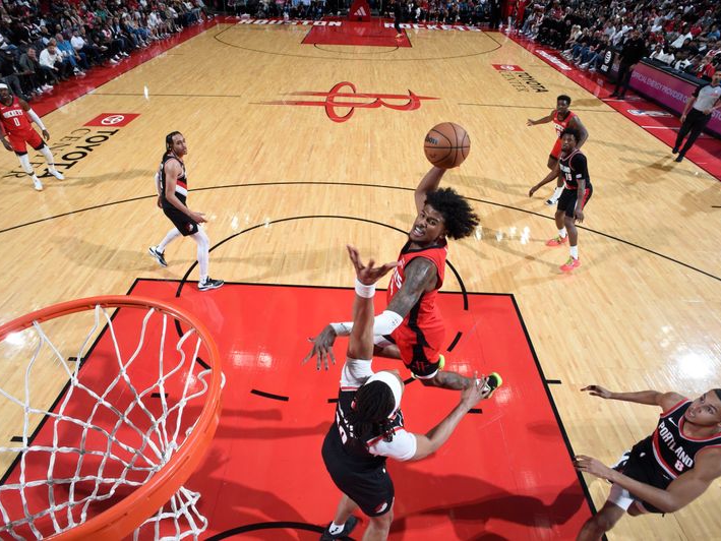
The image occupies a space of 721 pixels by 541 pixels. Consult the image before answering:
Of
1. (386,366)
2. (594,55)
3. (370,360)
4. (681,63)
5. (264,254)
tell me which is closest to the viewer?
(370,360)

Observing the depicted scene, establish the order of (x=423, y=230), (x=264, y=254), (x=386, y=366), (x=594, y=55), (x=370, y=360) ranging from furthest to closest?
(x=594, y=55)
(x=264, y=254)
(x=386, y=366)
(x=423, y=230)
(x=370, y=360)

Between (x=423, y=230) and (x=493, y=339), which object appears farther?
(x=493, y=339)

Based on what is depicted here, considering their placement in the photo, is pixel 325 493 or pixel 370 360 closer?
pixel 370 360

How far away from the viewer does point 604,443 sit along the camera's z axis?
380cm

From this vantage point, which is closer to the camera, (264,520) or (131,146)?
(264,520)

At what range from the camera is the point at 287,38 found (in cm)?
1834

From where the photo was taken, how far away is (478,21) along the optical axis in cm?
2338

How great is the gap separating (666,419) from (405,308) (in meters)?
1.78

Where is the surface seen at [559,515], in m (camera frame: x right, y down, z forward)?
(1.45, 1.79, 3.31)

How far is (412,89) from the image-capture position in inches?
495

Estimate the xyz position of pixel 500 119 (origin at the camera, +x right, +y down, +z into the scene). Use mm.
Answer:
(3335, -3601, 10744)

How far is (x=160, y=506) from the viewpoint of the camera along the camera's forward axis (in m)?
2.10

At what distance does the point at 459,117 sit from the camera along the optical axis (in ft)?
35.3

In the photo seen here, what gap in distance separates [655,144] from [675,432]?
895cm

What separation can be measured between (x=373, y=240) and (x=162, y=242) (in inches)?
108

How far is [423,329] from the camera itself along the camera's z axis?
329 cm

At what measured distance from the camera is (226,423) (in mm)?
3785

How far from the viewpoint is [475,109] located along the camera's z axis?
11338mm

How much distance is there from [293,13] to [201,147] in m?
17.4

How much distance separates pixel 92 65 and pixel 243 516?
15605mm

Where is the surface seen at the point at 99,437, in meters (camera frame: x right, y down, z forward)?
(-2.14, 1.37, 3.57)

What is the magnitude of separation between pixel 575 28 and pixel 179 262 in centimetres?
1812
